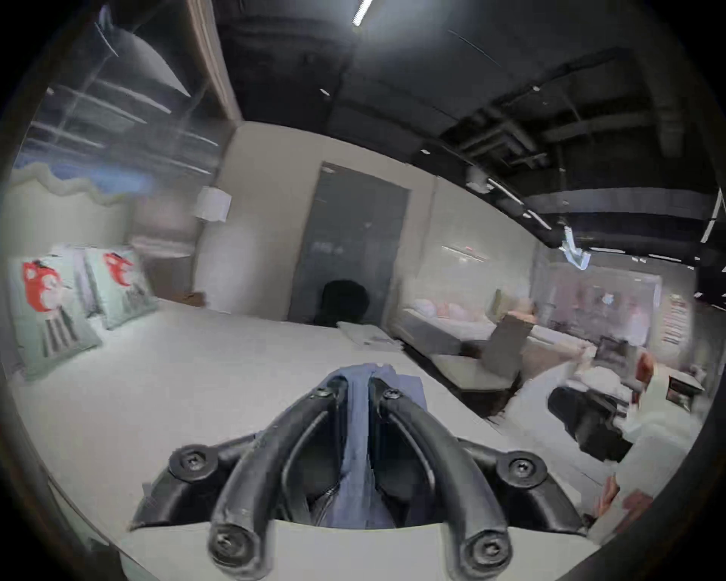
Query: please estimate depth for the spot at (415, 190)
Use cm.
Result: 315.7 cm
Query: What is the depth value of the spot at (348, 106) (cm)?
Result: 191.4 cm
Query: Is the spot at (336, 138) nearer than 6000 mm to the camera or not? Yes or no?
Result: yes
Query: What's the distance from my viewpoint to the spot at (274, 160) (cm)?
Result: 245.0 cm
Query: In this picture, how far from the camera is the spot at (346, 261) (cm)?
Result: 300.3 cm
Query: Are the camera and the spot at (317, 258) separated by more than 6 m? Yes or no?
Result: no
